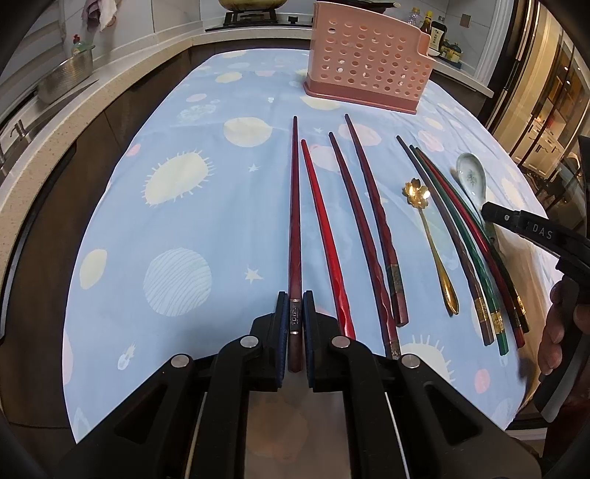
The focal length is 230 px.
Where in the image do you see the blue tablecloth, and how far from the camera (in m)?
(177, 221), 0.149 m

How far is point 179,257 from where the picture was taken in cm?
13.5

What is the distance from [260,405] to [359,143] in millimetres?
233

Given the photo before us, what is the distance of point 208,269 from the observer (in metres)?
0.13

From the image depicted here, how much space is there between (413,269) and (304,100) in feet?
0.81

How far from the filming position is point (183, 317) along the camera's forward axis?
0.377 ft

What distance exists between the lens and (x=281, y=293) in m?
0.12

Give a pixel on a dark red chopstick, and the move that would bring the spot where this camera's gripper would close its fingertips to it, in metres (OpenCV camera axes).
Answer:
[294, 221], offset (-0.001, -0.047, 0.025)

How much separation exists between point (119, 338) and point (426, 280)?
21.0 cm

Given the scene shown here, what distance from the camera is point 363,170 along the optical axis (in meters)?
0.19

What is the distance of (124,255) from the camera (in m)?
0.13

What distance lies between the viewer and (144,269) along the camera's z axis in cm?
12.7

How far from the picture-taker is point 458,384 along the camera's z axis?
99 mm

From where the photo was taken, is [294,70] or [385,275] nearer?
[385,275]

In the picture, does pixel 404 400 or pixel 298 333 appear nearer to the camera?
pixel 404 400

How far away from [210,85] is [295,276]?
1.101ft

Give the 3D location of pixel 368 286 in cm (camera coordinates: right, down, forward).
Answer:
(4.6, 3.0, 13.5)

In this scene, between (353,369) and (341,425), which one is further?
(341,425)

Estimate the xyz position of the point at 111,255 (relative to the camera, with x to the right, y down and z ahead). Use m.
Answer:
(-0.138, 0.012, 0.129)
